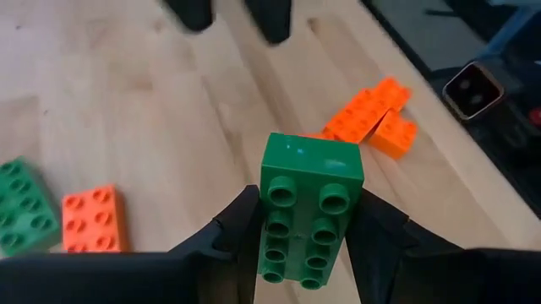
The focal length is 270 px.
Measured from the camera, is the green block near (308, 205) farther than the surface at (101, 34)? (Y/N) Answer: N
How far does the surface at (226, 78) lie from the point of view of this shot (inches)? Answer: 10.6 inches.
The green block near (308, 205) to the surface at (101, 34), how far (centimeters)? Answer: 29.8 centimeters
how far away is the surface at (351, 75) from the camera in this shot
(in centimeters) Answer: Depth: 29.4 centimeters.
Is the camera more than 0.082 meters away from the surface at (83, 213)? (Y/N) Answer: Y
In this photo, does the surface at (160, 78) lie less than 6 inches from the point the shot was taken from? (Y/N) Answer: N
